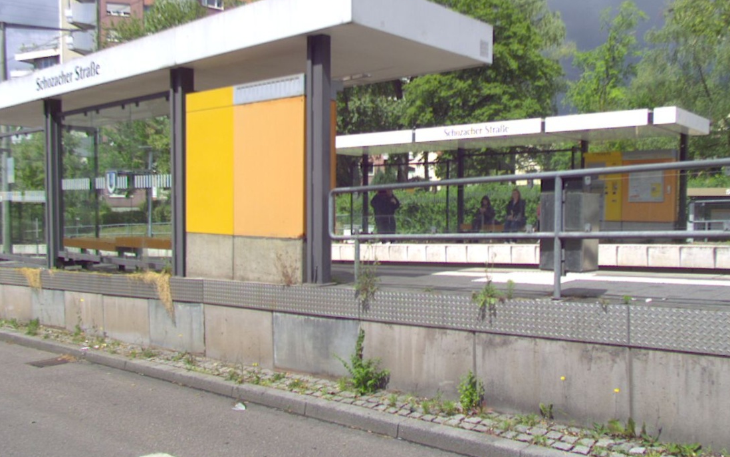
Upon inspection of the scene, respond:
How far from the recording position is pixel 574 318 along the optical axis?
448cm

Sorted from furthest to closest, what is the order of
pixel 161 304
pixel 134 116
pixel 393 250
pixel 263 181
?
pixel 393 250 → pixel 134 116 → pixel 161 304 → pixel 263 181

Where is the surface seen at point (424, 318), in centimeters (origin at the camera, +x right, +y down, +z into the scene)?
(47, 70, 529)

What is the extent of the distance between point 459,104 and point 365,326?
3031 centimetres

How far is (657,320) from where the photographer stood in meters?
4.11

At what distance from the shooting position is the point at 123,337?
862 cm

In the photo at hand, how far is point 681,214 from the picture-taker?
14.4 meters

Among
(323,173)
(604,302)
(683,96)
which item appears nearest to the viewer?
(604,302)

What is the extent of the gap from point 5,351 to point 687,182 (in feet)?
43.5

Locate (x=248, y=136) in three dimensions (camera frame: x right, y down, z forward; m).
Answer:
(-1.21, -0.93, 6.90)

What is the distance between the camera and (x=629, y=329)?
13.8ft

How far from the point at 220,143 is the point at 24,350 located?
4.39m

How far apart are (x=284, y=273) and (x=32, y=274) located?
602cm

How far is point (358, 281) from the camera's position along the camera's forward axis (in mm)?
6884

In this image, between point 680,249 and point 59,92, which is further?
point 680,249

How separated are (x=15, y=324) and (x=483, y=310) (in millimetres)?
8769

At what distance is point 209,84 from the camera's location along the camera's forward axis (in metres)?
8.86

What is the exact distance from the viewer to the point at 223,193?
284 inches

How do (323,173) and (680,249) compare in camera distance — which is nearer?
(323,173)

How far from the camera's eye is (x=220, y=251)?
727cm

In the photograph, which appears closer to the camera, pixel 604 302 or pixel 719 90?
pixel 604 302

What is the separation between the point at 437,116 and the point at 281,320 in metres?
34.4

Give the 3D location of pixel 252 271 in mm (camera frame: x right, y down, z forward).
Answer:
(-1160, 431, 6887)
